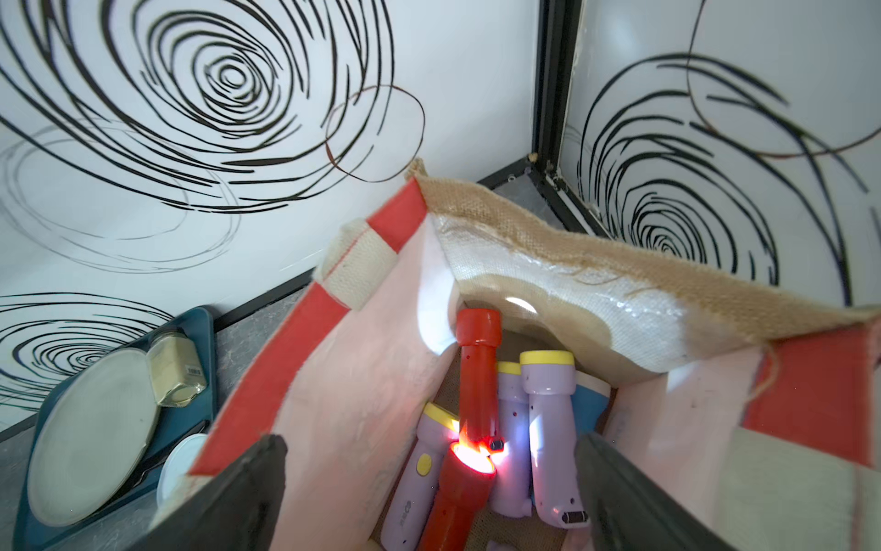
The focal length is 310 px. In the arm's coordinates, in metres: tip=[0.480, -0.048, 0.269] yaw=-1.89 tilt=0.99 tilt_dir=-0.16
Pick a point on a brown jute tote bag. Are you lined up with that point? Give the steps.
Brown jute tote bag: at (525, 229)
Spot straight below the gripper: (486, 455)
Gap right in the image: about 0.039 m
Gap up in the image: about 0.087 m
Image right, in the arm's axes = (cos(yaw), sin(yaw)) = (cos(-1.89), sin(-1.89)) = (-0.314, -0.949)
Image up, in the arm's axes = (-sin(yaw), cos(yaw)) = (0.949, -0.314)
Move = gap right * image right + gap up * image up = 0.039 * (-0.314, -0.949) + 0.087 * (0.949, -0.314) = (0.070, -0.064) m
Target = tip + move = (0.480, -0.048) + (0.070, -0.064) = (0.550, -0.112) m
Length of the move = sqrt(0.070^2 + (-0.064)^2) = 0.095 m
Lined up (within 0.02 m)? 0.095 >= 0.02, so no
